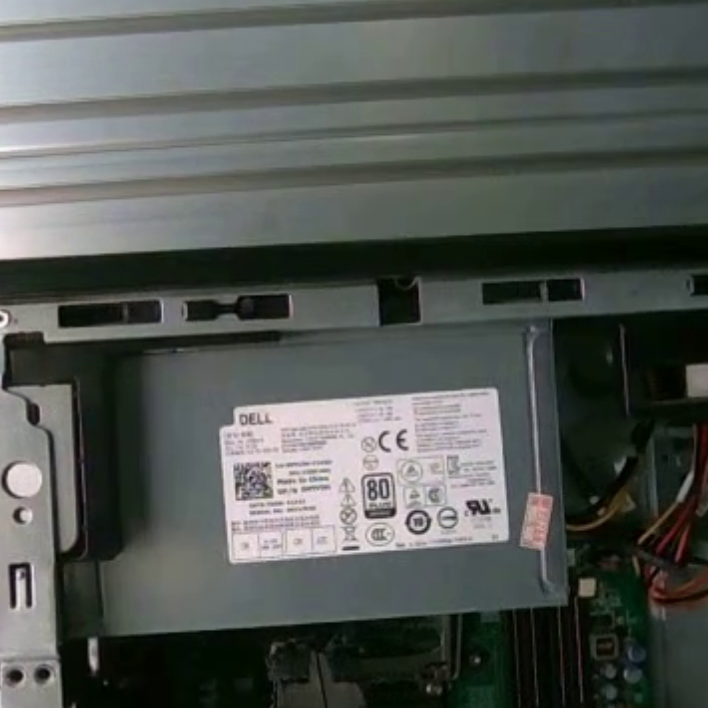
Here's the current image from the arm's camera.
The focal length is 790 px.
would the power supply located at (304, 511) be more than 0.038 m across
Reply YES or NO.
YES
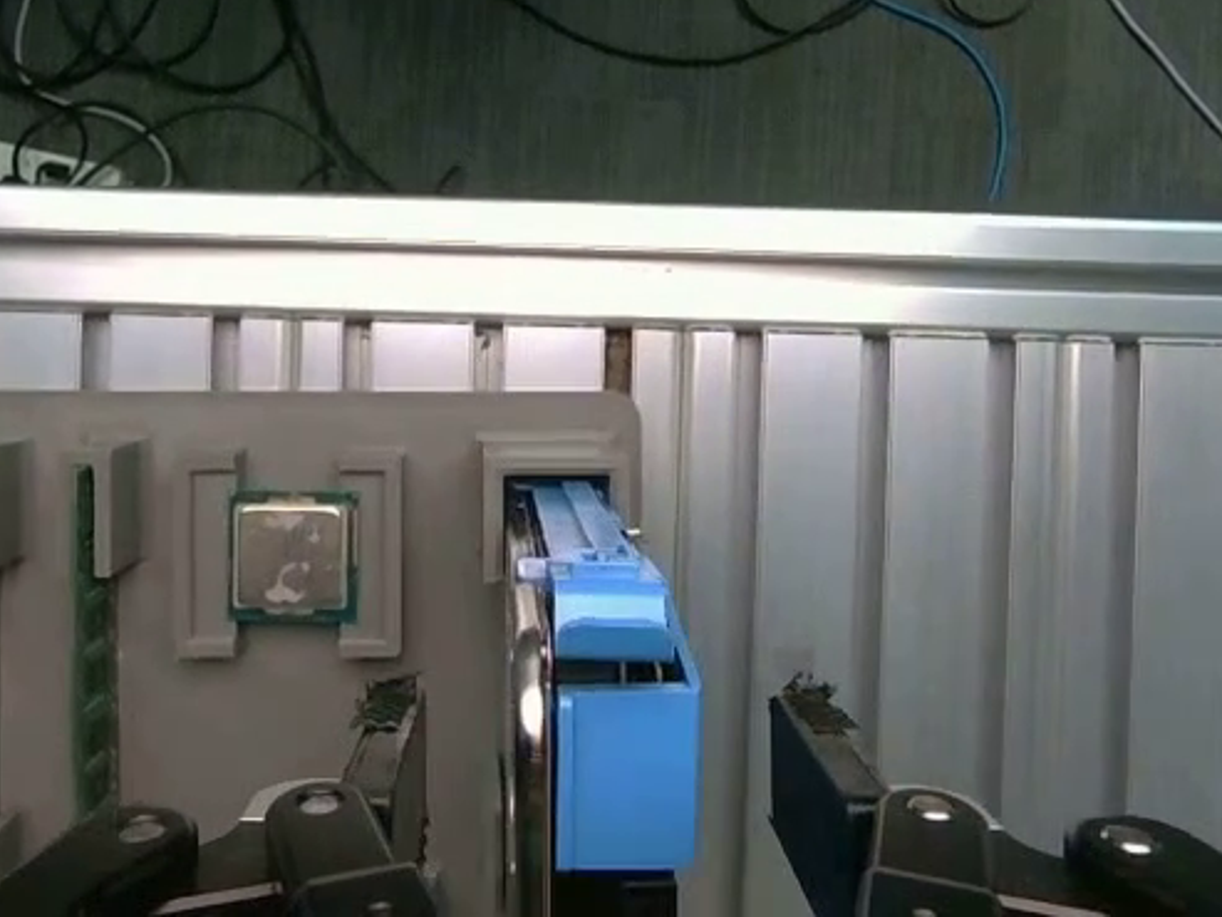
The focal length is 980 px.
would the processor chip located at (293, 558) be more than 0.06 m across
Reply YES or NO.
NO
